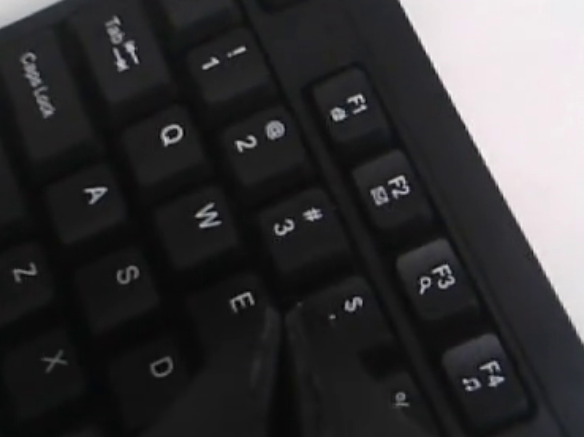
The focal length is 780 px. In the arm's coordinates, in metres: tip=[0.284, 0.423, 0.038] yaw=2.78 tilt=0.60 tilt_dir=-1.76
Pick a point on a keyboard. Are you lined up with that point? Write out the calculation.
Keyboard: at (45, 217)
Where the gripper would land if lowered vertically: (292, 399)
Gap right in the picture ≈ -0.053 m
Gap up in the picture ≈ 0.036 m
Picture right, in the arm's axes = (cos(yaw), sin(yaw)) = (cos(2.78), sin(2.78)) = (-0.935, 0.354)
Picture up, in the arm's axes = (-sin(yaw), cos(yaw)) = (-0.354, -0.935)
Move = gap right × picture right + gap up × picture up = -0.053 × (-0.935, 0.354) + 0.036 × (-0.354, -0.935) = (0.037, -0.052) m
Target = tip + move = (0.284, 0.423) + (0.037, -0.052) = (0.321, 0.371) m
Distance to move = √(0.037² + (-0.052)²) = 0.064 m
Lined up (within 0.02 m)? 0.064 ≥ 0.02, so no
